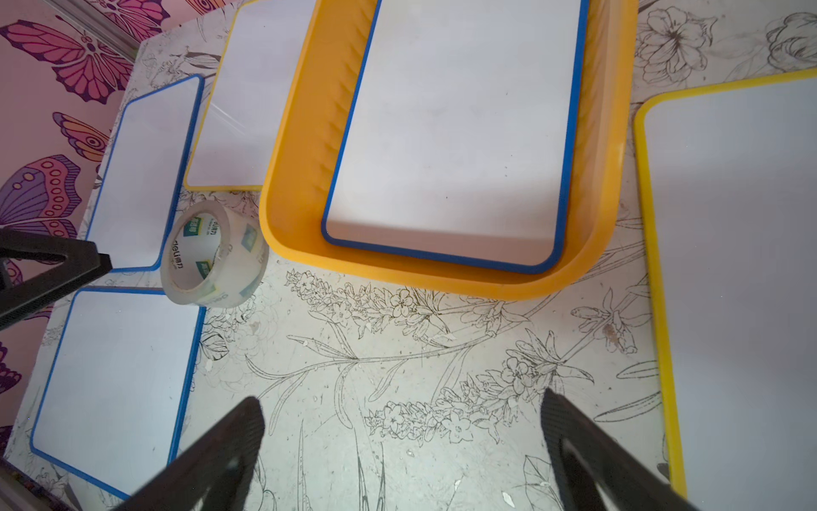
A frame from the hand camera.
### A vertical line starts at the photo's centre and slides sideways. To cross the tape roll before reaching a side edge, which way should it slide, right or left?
left

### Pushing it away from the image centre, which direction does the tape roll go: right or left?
left

